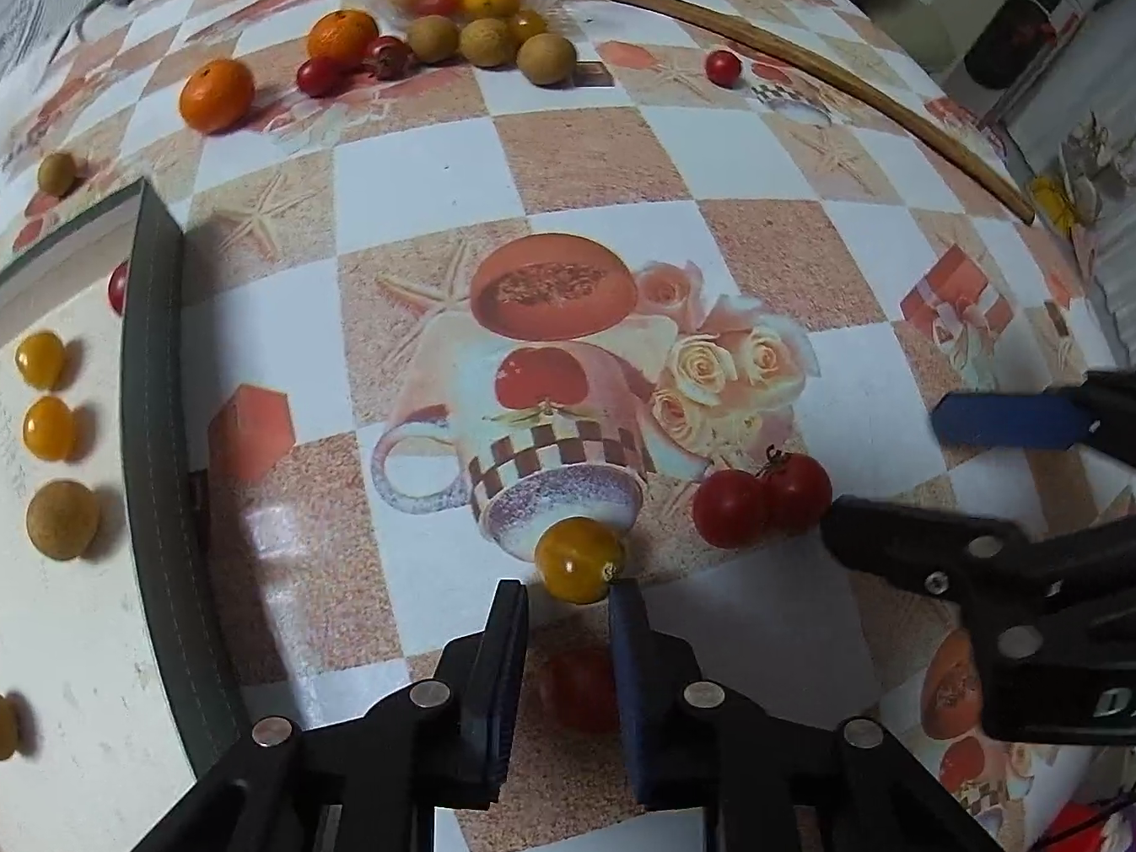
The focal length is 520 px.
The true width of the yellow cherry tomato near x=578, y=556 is 20mm.
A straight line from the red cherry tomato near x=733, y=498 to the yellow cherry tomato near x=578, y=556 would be 43mm long.
